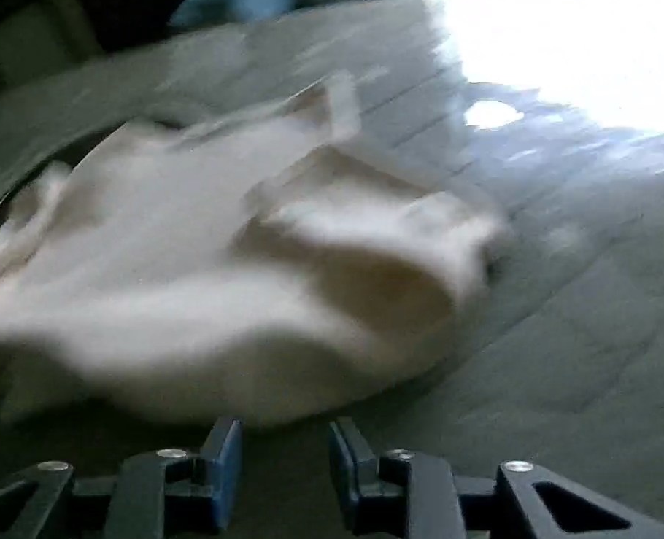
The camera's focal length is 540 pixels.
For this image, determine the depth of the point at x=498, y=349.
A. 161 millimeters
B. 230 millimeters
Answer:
B
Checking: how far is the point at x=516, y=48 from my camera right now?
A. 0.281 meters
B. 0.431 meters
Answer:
B
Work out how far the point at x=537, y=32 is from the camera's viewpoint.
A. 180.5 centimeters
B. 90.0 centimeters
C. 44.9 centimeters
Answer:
C
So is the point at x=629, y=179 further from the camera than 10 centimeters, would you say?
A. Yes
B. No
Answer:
A
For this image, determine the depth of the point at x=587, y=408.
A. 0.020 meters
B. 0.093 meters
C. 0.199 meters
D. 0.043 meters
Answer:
C
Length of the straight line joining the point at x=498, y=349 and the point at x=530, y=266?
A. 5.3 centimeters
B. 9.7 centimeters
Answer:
A
